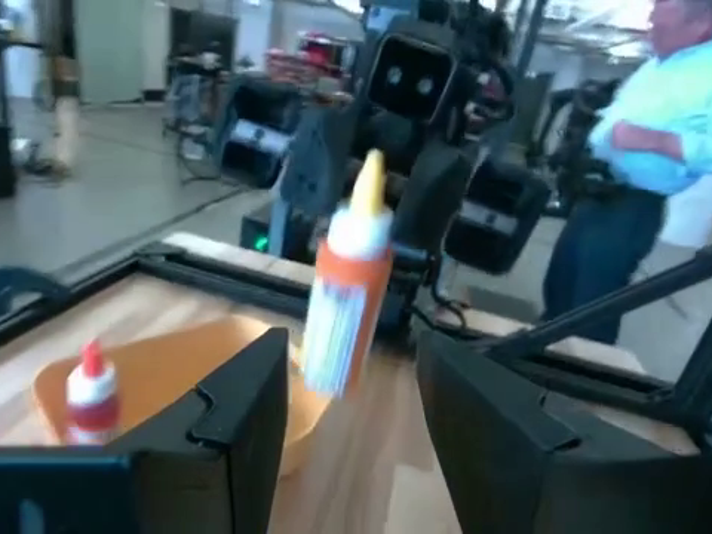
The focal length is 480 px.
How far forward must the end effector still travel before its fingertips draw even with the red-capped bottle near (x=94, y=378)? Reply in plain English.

The red-capped bottle near (x=94, y=378) lies ahead of the gripper tips, along the gripper axis, by 18.0cm.

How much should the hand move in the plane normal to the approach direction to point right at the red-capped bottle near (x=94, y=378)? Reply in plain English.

Aligning the claw with the red-capped bottle near (x=94, y=378) in gripper coordinates takes 16.2cm left and 12.2cm down.

